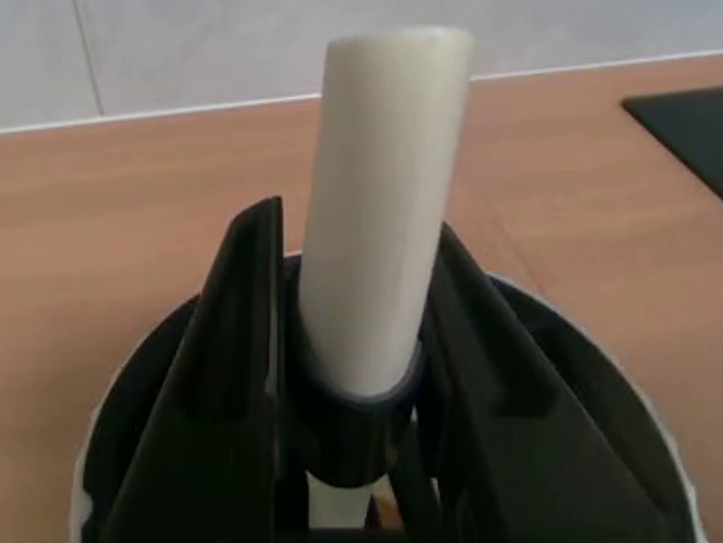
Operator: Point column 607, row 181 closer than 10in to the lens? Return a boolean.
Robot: False
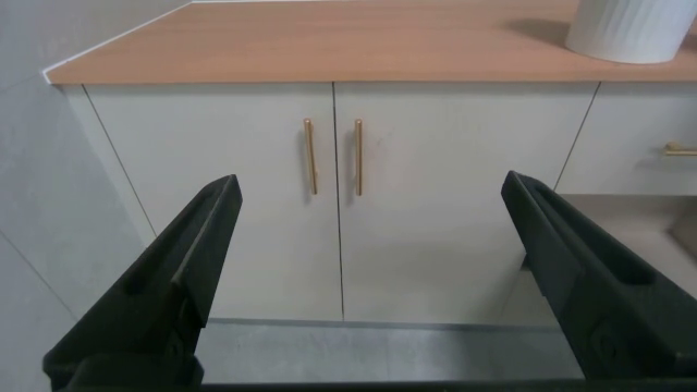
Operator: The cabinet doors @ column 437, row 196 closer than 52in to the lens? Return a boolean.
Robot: True
